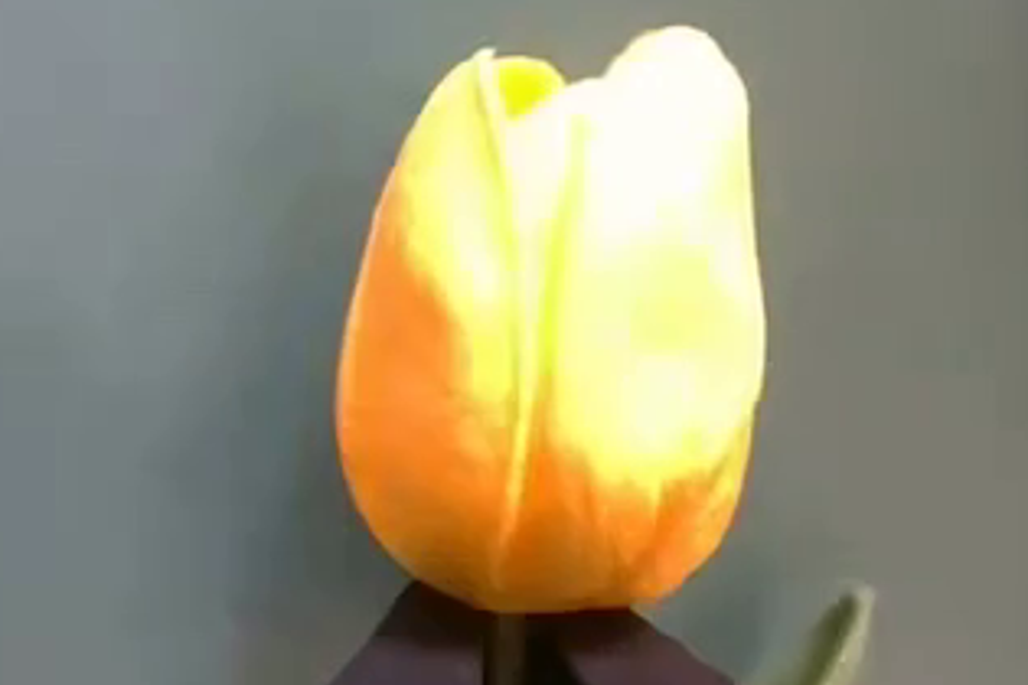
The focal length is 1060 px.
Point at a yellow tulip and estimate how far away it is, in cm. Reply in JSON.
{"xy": [556, 311], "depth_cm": 8.3}
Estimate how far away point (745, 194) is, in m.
0.090
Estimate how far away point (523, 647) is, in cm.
9.1
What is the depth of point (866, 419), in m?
0.113
